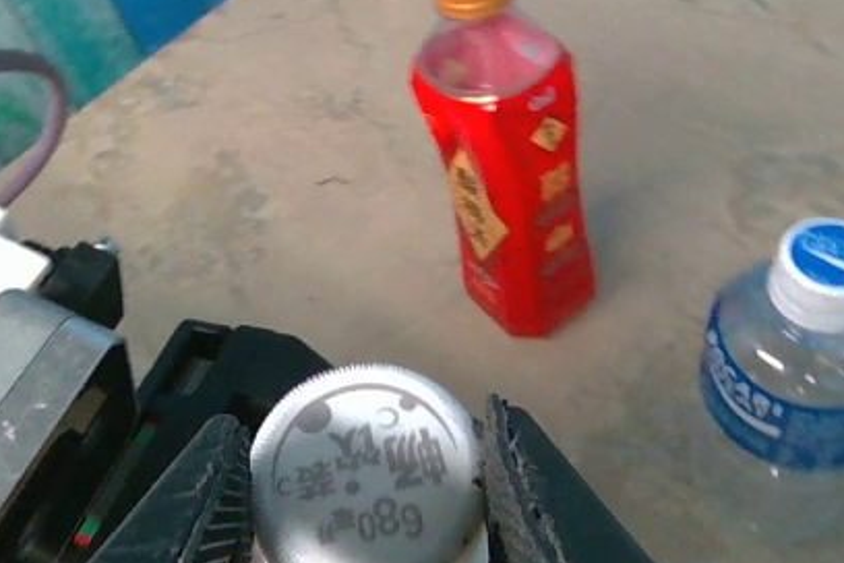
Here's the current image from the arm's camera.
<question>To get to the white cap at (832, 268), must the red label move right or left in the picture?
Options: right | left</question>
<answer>right</answer>
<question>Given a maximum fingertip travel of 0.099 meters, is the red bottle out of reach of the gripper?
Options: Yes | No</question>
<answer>Yes</answer>
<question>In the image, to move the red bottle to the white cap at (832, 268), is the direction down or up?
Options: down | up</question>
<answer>down</answer>
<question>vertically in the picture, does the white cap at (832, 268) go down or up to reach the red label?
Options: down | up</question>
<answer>up</answer>
